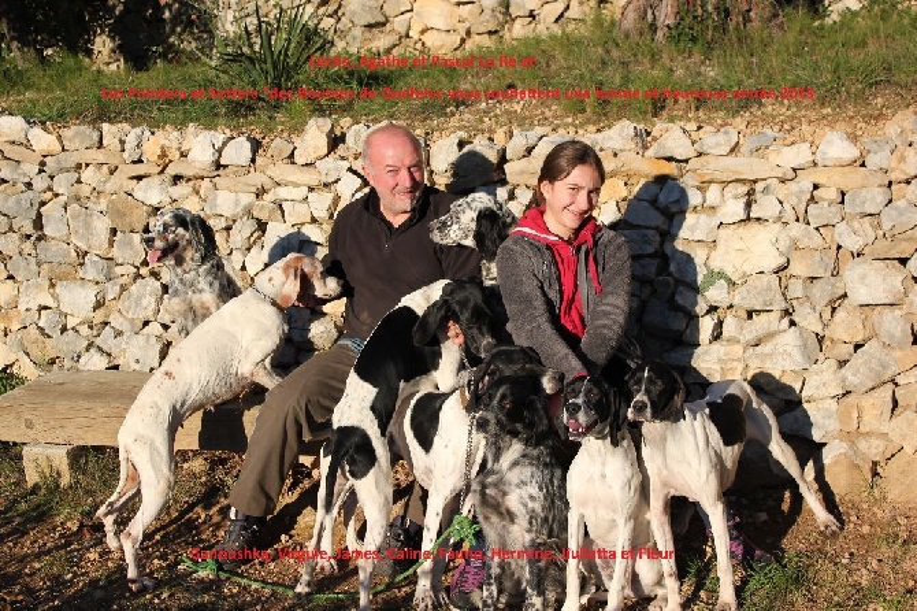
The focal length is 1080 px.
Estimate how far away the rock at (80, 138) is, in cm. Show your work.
Opposite edges: (61, 139), (101, 135)
Physical size ~ 25.3 cm
Size in the image = sqrt((101 - 61)**2 + (139 - 135)**2) = 40 px
Depth = focal length * physical size / size in the image = 1080 * 25.3 / 40 = 683.1 cm
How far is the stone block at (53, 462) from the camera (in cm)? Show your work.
Opposite edges: (22, 459), (84, 459)
Physical size ~ 33.5 cm
Size in the image = 84 - 22 = 62 px
Depth = focal length * physical size / size in the image = 1080 * 33.5 / 62 = 583.5 cm
